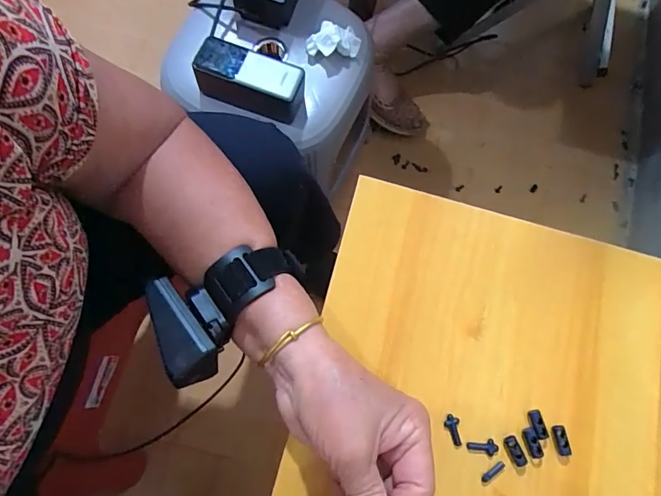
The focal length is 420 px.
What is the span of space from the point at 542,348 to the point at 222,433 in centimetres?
58.0

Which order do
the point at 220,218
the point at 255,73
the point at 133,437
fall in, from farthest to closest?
the point at 133,437 → the point at 255,73 → the point at 220,218

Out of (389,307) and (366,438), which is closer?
(366,438)

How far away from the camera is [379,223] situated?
0.31 metres

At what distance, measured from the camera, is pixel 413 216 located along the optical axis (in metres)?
0.31

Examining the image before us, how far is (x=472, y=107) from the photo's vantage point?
35.46 inches

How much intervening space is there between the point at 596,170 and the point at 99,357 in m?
0.95

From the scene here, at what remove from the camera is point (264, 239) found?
27.0 centimetres

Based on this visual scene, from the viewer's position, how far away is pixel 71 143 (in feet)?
0.71

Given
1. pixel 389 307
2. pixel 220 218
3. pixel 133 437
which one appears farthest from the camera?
pixel 133 437

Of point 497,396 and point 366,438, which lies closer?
point 366,438

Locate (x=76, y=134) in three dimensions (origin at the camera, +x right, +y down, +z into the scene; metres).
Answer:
(-0.131, -0.059, 0.216)

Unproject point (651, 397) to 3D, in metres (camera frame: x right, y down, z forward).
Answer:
(0.223, 0.104, 0.286)

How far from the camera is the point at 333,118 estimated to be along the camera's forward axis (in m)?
0.54

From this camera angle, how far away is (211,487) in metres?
0.67

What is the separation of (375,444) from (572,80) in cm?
103.4

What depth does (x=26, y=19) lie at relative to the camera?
18.6cm

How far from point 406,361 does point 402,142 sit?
2.189 ft

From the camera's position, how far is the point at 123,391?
27.16 inches

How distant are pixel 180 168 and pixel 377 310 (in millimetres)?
163

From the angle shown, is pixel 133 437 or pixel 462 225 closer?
pixel 462 225

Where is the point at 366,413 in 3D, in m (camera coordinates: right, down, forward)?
(0.019, 0.087, 0.217)

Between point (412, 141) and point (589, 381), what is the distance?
664 mm
